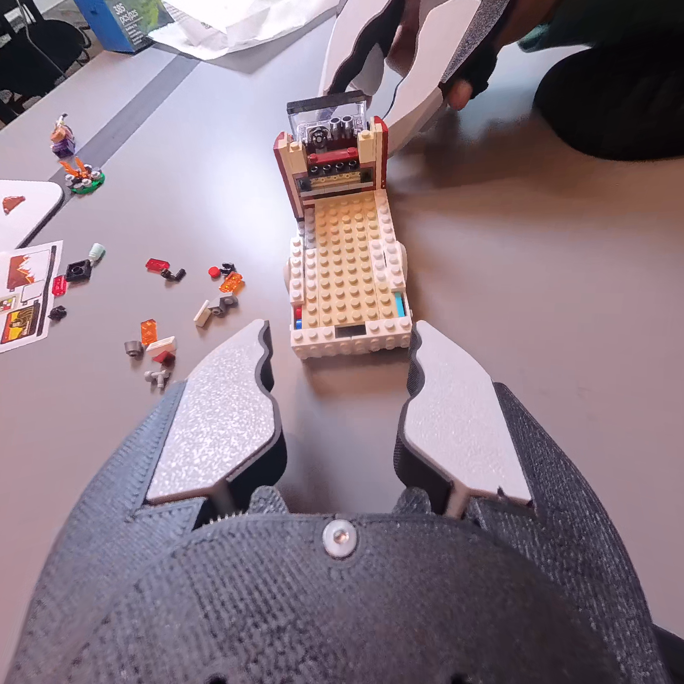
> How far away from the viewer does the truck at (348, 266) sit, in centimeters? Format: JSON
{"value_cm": 16.7}
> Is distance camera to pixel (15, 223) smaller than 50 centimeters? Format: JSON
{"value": true}
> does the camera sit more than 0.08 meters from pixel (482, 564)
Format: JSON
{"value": false}
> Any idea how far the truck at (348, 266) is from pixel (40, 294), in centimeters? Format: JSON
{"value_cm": 23.4}
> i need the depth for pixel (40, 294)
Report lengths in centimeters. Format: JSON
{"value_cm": 21.5}
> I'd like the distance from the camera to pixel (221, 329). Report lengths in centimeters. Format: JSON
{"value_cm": 18.4}
